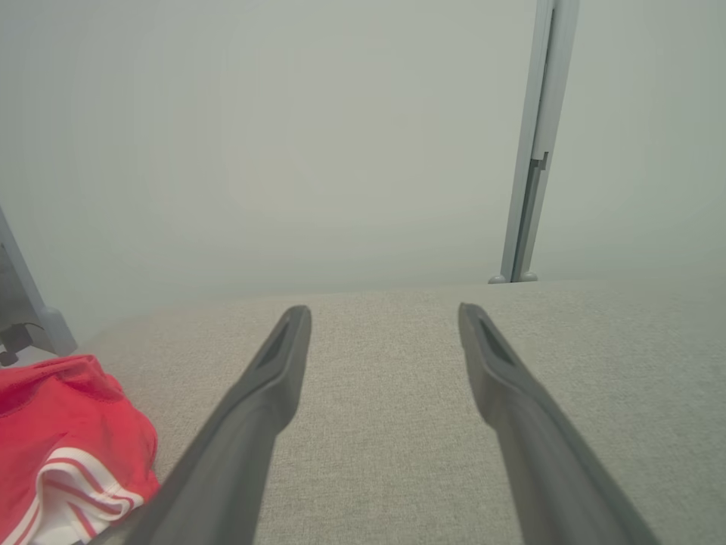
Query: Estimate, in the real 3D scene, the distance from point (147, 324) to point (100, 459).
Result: Approximately 28.9 cm.
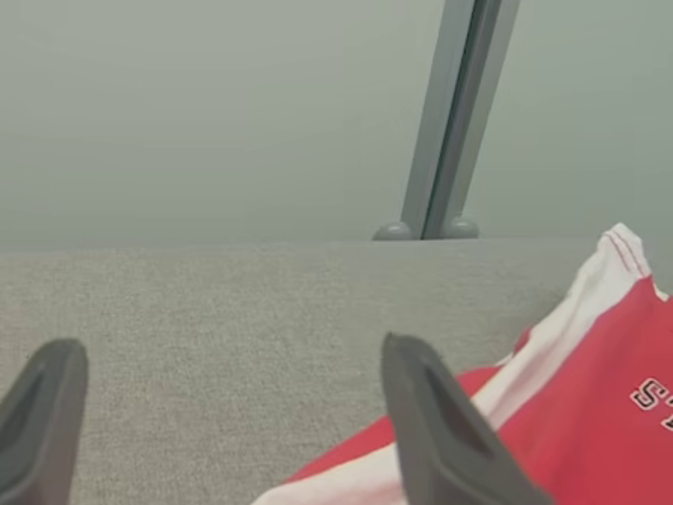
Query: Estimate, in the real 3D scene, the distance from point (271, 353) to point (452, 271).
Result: Approximately 13.8 cm.
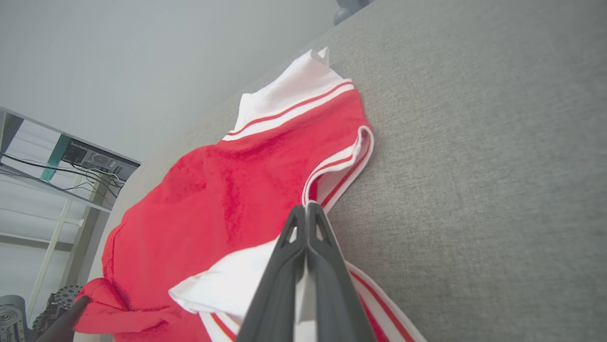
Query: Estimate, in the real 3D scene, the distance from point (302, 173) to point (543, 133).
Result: Approximately 13.3 cm.
